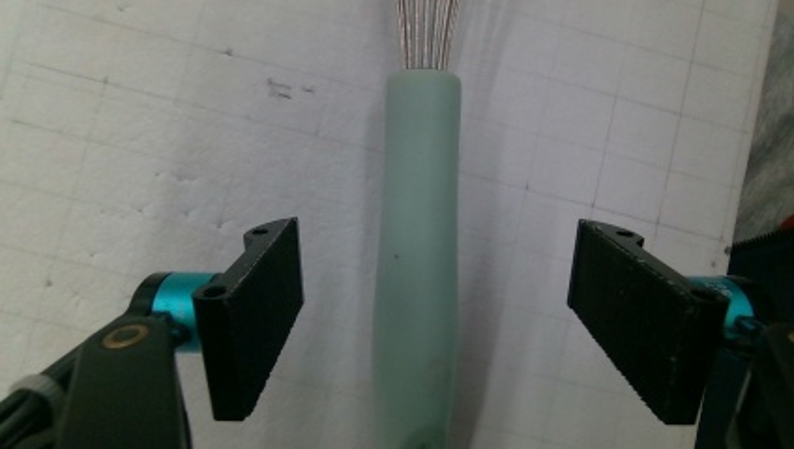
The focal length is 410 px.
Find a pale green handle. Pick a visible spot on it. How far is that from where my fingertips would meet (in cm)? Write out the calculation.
Where the fingertips would meet: pixel (431, 251), depth ≈ 11.4 cm
Pale green handle: pixel (414, 332), depth ≈ 10.9 cm
Ahead = object depth − fingertip depth = 10.9 − 11.4 = -0.5 cm
Right of the fingertips ≈ -0.5 cm
Down from the fingertips ≈ 2.1 cm
Total distance = √(ahead² + right² + down²) = √((-0.5)² + (-0.5)² + 2.1²) = 2.2 cm
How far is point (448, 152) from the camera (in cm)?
11.3
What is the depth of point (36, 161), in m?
0.129
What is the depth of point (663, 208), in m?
0.139
